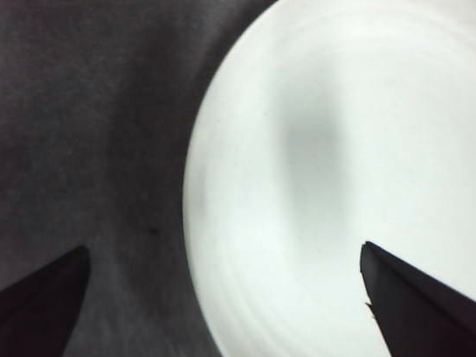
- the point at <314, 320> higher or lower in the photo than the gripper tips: Lower.
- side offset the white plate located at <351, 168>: 0.060 m to the right.
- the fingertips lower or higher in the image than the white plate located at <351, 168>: Lower.
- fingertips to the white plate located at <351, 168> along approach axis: 0.074 m.
